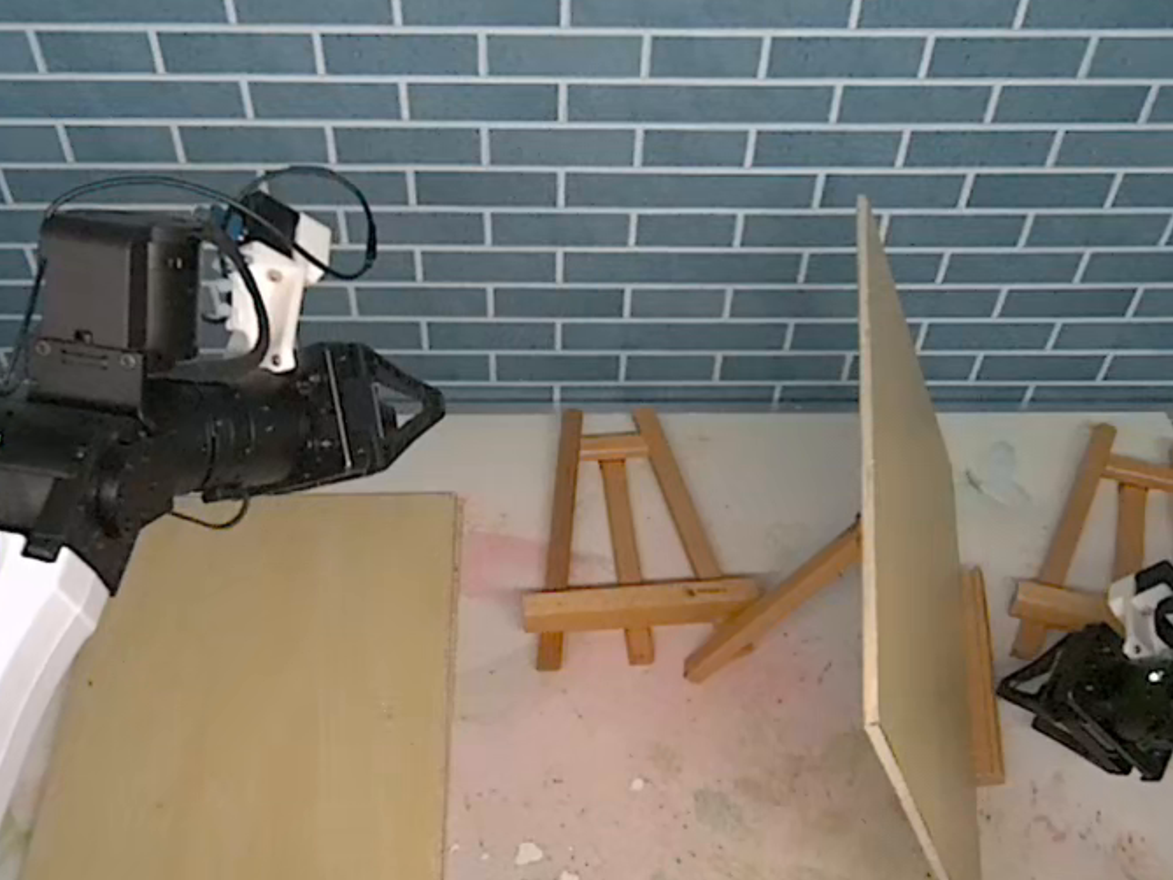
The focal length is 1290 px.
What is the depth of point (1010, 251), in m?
1.133
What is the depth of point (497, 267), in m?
1.139
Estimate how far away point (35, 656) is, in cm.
47.6
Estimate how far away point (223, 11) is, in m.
0.959
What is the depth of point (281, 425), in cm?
61.6
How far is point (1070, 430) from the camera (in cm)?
122.1
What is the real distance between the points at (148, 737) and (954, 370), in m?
0.805
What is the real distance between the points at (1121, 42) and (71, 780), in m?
0.975
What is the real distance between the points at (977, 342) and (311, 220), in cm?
75.7
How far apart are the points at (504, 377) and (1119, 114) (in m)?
0.573
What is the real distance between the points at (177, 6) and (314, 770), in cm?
57.8
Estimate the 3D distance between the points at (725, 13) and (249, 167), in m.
0.402
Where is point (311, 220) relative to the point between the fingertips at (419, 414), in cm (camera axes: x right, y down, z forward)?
-5.0, -9.5, -5.6
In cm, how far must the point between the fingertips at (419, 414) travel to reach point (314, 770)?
37.5
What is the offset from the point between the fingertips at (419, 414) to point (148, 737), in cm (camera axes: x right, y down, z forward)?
-23.8, 22.5, 27.8
